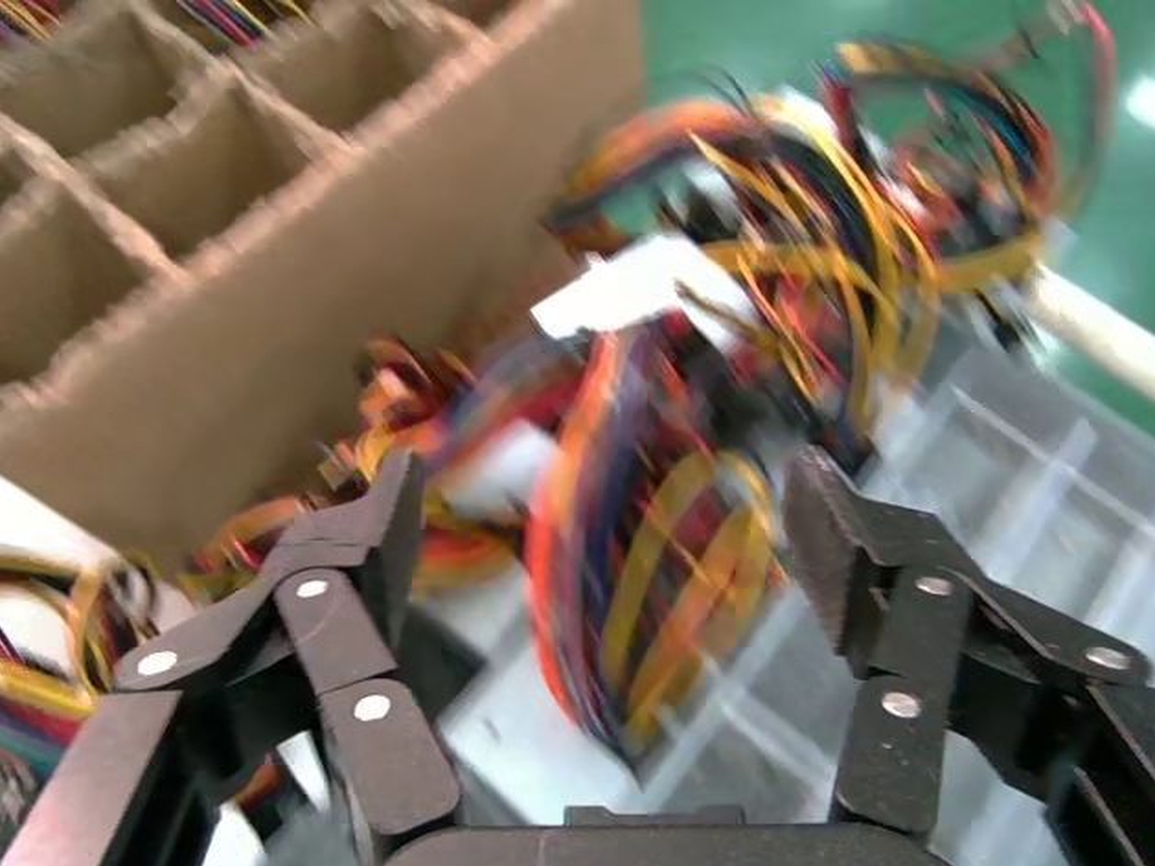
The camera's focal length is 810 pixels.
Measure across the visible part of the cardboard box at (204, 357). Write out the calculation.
Actual size ≈ 23.9 cm
Opposite edges: (204, 45), (204, 535)
Size in pixels = 535 − 45 = 490 px
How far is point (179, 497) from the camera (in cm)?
36.3
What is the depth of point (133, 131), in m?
0.435
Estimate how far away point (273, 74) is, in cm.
38.7
